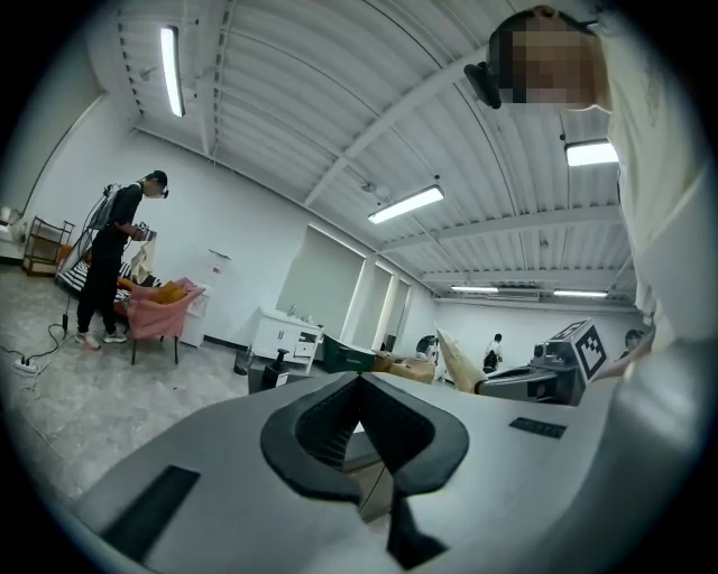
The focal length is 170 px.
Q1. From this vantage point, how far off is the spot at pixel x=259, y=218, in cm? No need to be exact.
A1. Roughly 255 centimeters.

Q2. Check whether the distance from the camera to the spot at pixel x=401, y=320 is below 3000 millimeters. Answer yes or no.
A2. no

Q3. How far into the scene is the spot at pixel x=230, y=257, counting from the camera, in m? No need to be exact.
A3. Around 2.31 meters.

